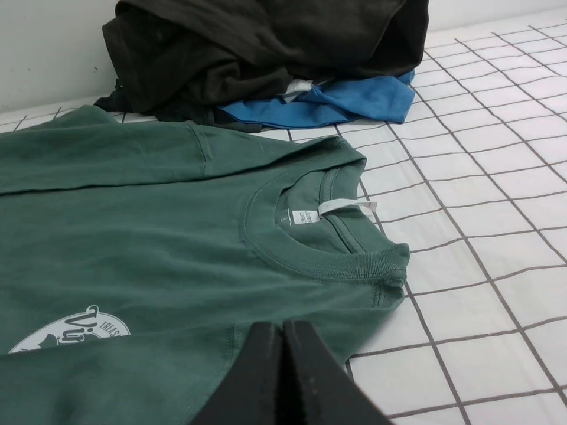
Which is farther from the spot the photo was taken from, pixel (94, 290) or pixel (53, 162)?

pixel (53, 162)

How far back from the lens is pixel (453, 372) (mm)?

283

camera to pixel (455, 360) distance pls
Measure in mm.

289

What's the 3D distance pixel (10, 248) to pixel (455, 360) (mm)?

345

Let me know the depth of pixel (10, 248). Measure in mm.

427

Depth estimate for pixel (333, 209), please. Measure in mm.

416

